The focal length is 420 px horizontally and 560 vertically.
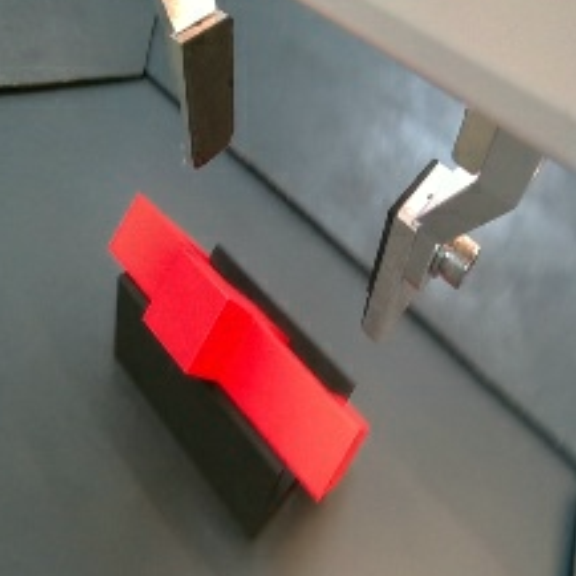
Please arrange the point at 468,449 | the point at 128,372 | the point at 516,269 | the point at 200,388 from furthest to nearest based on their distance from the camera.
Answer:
the point at 516,269, the point at 468,449, the point at 128,372, the point at 200,388

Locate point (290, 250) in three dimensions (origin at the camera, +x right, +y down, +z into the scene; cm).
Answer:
(0.2, -2.6, 39.1)

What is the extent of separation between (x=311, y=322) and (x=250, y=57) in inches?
10.82

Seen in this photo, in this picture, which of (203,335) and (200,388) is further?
(200,388)

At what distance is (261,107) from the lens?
0.468m

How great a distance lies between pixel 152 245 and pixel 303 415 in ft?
0.356

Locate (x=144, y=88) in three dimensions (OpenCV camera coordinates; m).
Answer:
(-0.176, -0.184, 0.504)

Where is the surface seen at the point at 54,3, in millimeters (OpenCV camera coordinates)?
(-248, -226, 427)

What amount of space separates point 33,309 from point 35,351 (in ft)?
0.093

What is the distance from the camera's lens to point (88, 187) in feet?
1.139

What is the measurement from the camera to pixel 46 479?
194mm

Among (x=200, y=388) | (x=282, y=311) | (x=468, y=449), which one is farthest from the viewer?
(x=468, y=449)

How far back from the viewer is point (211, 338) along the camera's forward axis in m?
0.175

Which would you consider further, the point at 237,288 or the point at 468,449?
the point at 468,449

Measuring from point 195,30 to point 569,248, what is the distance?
35.3 cm

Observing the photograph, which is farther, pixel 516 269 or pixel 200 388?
pixel 516 269

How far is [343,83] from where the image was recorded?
0.450 meters

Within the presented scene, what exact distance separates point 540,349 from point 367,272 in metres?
0.150

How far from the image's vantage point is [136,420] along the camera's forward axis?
0.757ft

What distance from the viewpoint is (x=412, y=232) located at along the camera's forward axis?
11.3cm

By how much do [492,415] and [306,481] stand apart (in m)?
0.221

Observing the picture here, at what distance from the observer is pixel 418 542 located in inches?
9.63

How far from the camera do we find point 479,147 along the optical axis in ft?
0.330
